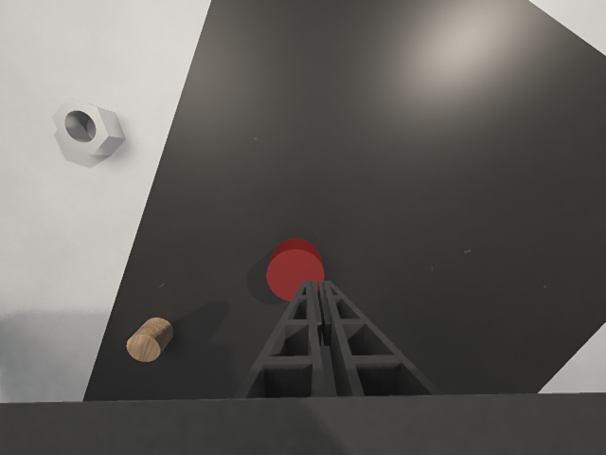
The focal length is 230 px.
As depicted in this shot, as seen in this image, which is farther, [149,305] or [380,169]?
[149,305]

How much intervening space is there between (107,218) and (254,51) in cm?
17.5

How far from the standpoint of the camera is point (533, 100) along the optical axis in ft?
0.57

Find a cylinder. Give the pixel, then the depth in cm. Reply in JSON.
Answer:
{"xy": [294, 267], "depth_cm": 17.8}

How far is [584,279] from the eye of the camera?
0.21 metres

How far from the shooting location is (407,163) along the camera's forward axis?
18.4 centimetres

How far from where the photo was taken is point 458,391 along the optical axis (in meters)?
0.25

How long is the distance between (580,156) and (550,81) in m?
0.07

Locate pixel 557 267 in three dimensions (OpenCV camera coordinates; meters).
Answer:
(0.231, 0.037, 0.211)

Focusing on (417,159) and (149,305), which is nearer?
(417,159)

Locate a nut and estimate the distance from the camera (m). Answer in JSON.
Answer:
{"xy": [78, 132], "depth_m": 0.167}

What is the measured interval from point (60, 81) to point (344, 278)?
262 millimetres

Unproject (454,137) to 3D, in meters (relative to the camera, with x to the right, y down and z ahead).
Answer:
(0.118, -0.069, 0.180)

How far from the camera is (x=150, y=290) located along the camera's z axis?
21.0cm

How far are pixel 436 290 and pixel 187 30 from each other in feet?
0.94

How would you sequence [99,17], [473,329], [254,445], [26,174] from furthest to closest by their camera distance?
[473,329]
[26,174]
[99,17]
[254,445]

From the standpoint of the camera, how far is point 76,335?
0.727 feet

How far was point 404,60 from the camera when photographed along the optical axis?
16.5 centimetres

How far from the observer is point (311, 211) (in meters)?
0.19
